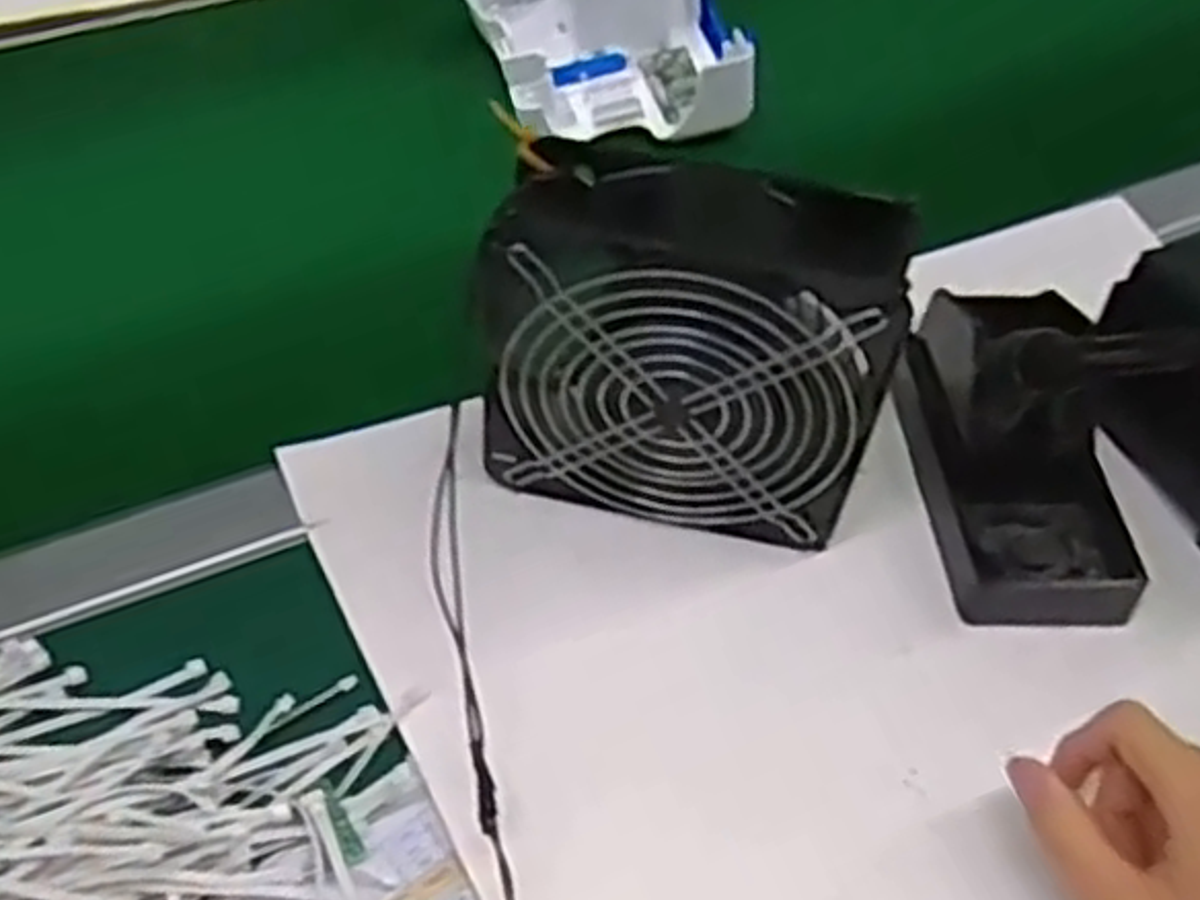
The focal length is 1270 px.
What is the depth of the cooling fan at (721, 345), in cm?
51.1
